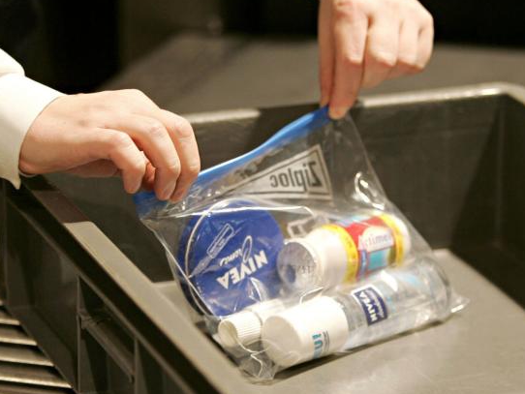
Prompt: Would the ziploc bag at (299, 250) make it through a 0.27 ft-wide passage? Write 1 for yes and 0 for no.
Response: 0

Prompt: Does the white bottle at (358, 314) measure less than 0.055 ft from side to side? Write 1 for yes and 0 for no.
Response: 0

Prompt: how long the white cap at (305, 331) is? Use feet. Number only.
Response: 0.2

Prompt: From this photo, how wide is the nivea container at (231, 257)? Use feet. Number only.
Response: 0.3

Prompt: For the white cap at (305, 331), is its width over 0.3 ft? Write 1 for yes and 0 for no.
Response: 0

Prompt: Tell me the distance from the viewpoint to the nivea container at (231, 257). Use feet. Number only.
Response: 4.4

